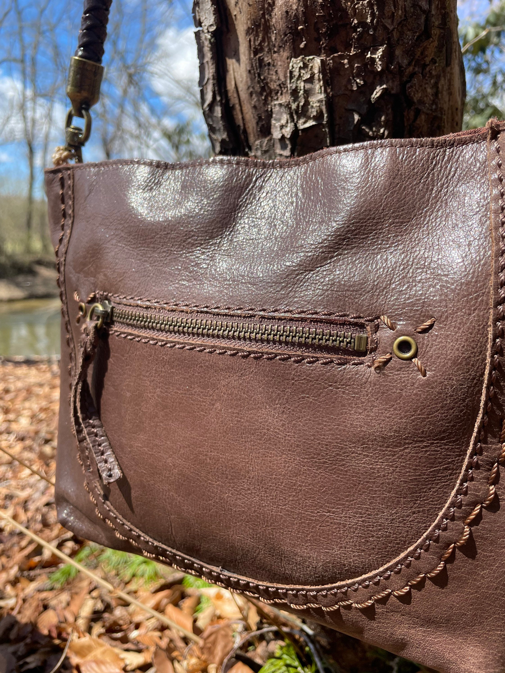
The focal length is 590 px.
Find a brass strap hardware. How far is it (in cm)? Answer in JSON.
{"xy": [81, 103], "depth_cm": 37.3}
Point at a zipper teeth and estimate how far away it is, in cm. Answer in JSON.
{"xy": [241, 331], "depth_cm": 28.8}
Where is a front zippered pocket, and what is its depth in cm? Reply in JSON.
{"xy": [242, 328], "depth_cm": 28.8}
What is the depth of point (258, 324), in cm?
28.5
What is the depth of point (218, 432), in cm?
29.4
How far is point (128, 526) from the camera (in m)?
0.332
